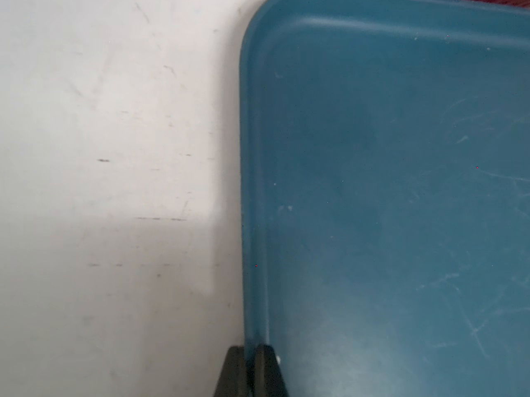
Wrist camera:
Question: Does the end effector have to travel left to line up with the tray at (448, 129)?
Answer: no

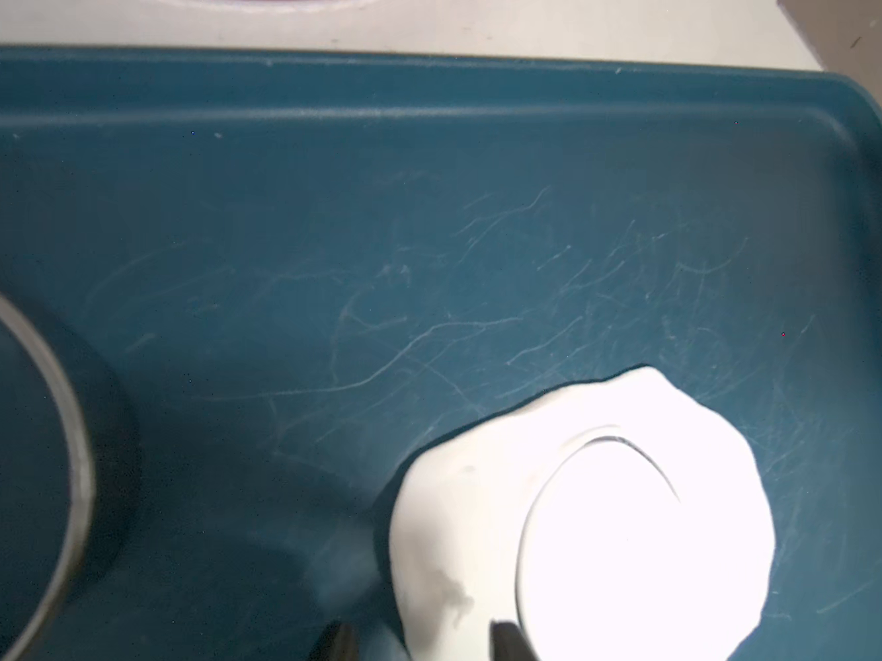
Question: Does the end effector have to travel left to line up with the blue tray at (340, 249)?
Answer: yes

